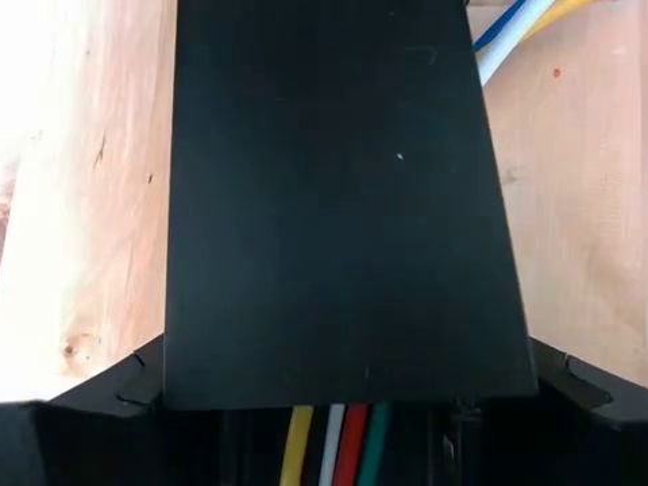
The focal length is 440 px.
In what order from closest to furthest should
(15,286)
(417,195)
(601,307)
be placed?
(417,195) → (601,307) → (15,286)

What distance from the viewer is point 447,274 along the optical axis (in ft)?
0.219

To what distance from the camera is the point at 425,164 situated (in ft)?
0.234

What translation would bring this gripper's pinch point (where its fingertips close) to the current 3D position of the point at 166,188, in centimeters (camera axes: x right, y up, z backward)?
(-5.1, 3.6, -1.9)

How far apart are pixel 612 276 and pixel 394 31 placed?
80 millimetres

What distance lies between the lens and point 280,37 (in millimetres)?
77

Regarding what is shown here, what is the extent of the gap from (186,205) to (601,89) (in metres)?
0.113

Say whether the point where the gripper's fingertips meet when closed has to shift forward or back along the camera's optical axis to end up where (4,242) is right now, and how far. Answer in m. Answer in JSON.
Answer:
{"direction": "forward", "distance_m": 0.022}

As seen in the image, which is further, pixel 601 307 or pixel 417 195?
pixel 601 307

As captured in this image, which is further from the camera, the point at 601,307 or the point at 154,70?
the point at 154,70

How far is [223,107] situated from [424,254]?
0.041 m

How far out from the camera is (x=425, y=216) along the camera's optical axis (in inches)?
2.72

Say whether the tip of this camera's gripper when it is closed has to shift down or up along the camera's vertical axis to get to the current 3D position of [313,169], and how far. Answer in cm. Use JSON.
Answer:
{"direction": "up", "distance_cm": 3.2}

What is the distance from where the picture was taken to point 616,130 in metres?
0.117

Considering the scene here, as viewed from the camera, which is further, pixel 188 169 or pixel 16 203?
pixel 16 203

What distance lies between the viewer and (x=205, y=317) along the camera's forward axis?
0.209 feet

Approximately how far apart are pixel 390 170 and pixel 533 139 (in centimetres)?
6.7

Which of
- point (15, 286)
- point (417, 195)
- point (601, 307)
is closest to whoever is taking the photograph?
point (417, 195)

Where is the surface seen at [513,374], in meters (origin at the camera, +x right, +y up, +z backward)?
(0.027, -0.019, -0.063)

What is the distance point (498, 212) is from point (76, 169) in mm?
125

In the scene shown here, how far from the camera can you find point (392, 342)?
6.4cm

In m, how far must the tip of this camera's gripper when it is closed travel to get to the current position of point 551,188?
0.064

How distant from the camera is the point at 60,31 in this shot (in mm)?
145

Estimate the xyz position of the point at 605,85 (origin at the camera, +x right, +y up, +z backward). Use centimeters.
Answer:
(7.5, 4.2, -11.9)

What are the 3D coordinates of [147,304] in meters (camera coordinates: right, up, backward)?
(-0.051, -0.018, -0.123)

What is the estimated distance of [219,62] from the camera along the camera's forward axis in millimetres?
76

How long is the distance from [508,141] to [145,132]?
0.106m
